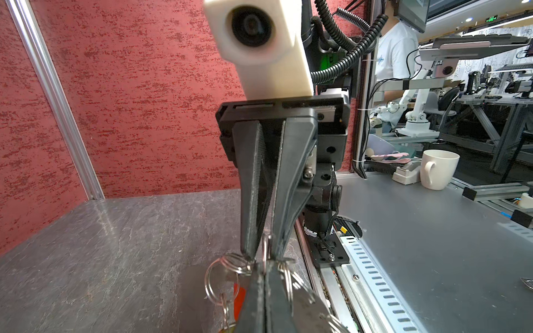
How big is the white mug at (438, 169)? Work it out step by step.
Real span: about 11.4 cm
Opposite edges: (434, 189), (442, 150)
Span in the image = sqrt((442 - 434)^2 + (189 - 150)^2) = 40 px
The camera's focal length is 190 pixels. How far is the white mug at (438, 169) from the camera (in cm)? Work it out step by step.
Distance = focal length * real span / span in the image = 190 * 11.4 / 40 = 54.1 cm
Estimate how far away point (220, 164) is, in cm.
72.2
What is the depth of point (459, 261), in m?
0.356
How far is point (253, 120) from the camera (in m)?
0.132
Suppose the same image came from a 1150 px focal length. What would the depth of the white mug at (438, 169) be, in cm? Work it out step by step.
Distance = focal length * real span / span in the image = 1150 * 11.4 / 40 = 327.8 cm
